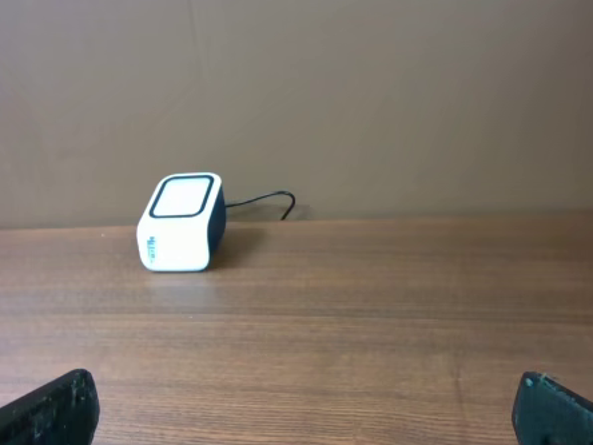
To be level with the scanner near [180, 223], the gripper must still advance 39.5 cm.
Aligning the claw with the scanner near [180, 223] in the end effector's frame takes 15.0 cm to the left and 13.1 cm down.
